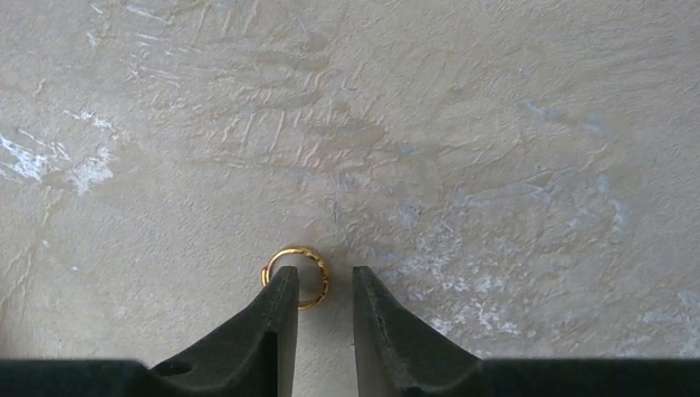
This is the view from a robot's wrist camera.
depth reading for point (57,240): 151 millimeters
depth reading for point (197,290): 154 millimeters
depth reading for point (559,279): 154 millimeters
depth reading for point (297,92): 143 millimeters
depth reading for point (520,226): 151 millimeters
